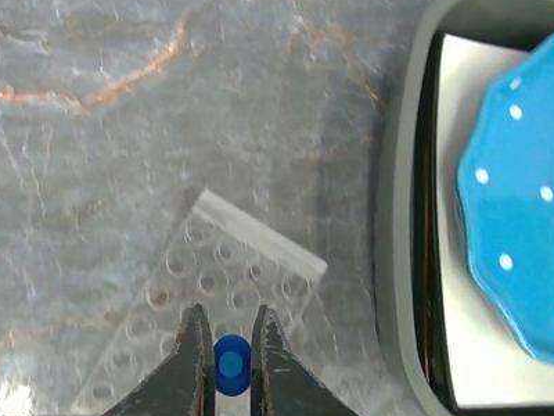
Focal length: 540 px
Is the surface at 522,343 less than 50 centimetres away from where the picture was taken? yes
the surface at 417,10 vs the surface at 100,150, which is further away the surface at 417,10
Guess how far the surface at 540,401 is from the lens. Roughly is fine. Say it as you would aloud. thirty centimetres
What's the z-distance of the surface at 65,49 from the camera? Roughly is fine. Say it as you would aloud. thirty centimetres
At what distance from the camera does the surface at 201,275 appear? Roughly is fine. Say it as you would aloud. thirty centimetres
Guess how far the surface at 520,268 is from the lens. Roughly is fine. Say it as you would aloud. thirty centimetres
